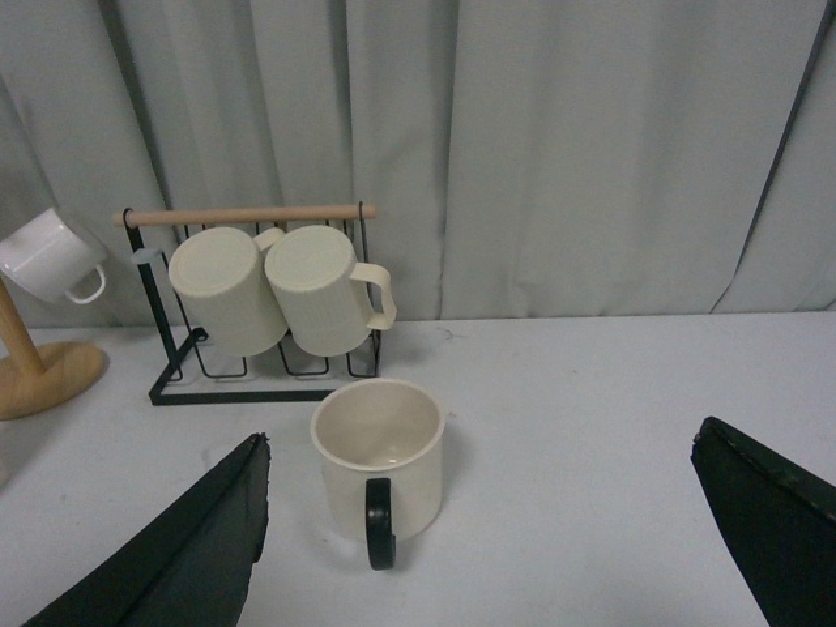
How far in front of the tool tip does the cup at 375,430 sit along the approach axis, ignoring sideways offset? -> The cup at 375,430: 9.8 in.
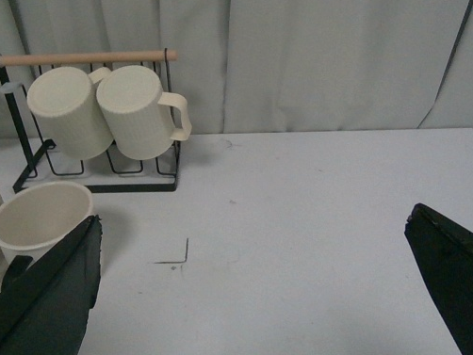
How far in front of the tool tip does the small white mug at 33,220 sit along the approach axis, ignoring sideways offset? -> The small white mug at 33,220: 8.7 in.
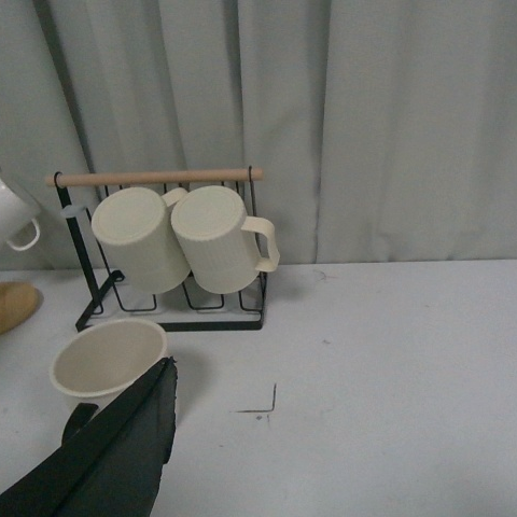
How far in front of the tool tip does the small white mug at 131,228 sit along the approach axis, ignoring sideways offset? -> The small white mug at 131,228: 12.0 in.
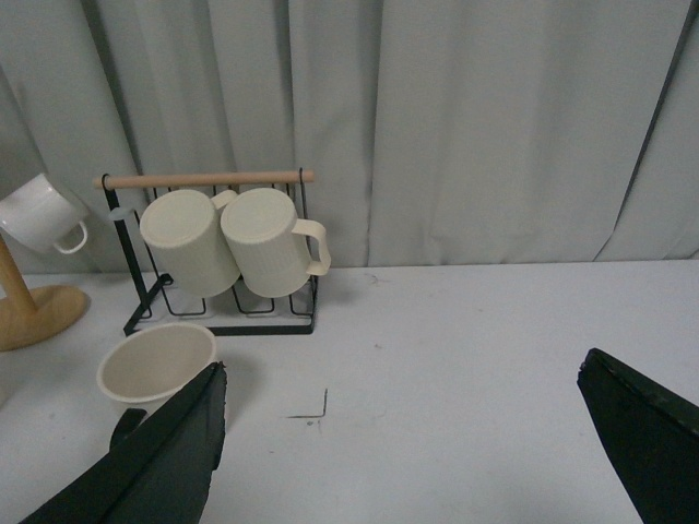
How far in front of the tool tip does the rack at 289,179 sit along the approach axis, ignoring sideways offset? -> The rack at 289,179: 15.2 in.
